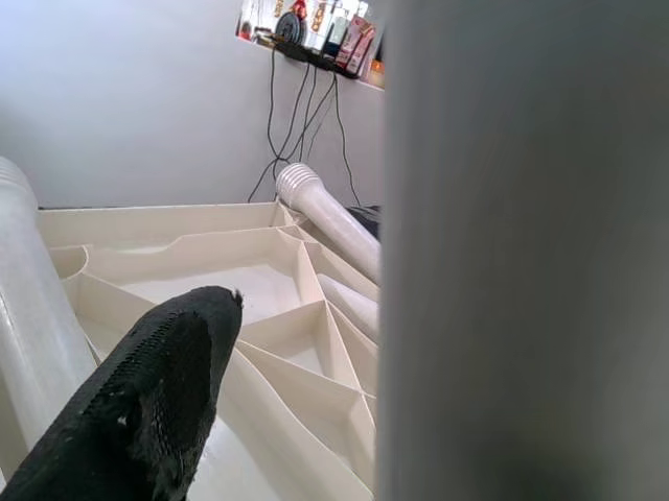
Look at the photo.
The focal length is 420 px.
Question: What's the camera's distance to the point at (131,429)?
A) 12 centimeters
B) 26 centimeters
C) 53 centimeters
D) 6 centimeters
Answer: D

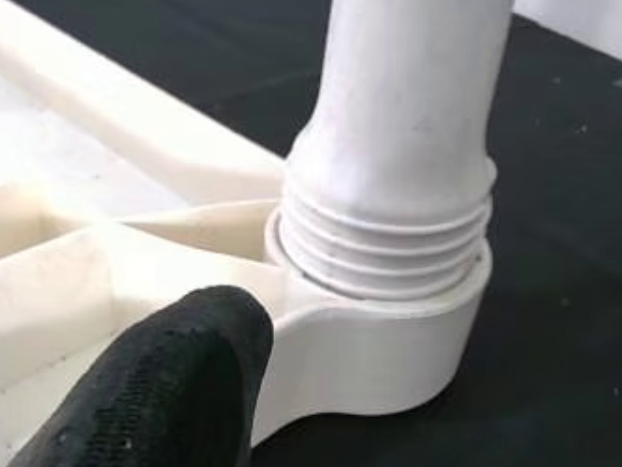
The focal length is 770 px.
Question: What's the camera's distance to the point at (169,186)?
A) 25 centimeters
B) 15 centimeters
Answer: A

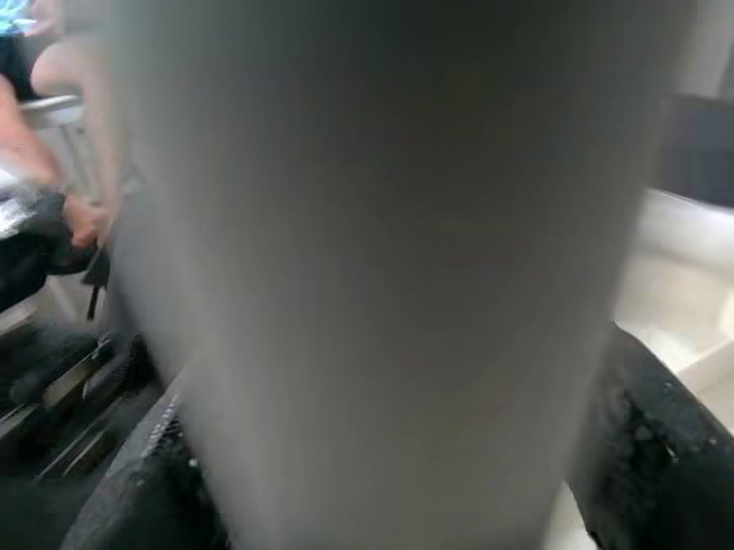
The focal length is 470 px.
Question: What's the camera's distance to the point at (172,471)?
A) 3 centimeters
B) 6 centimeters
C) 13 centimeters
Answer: B

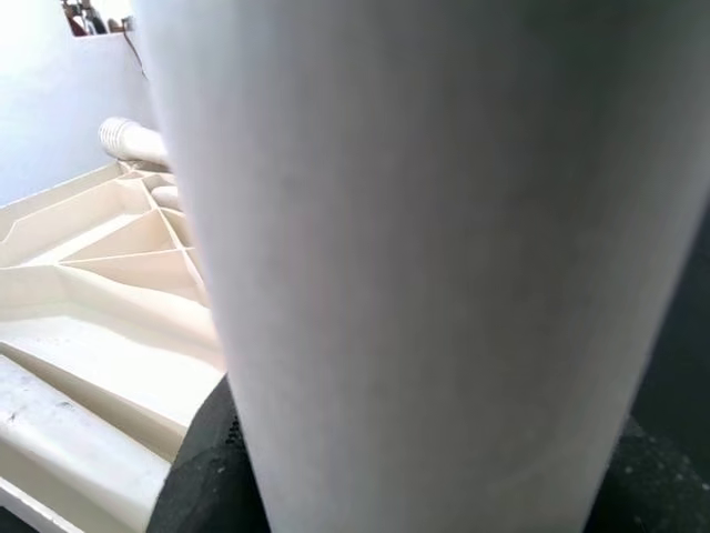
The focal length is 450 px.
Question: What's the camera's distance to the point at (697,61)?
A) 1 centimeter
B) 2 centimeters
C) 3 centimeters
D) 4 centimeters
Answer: D

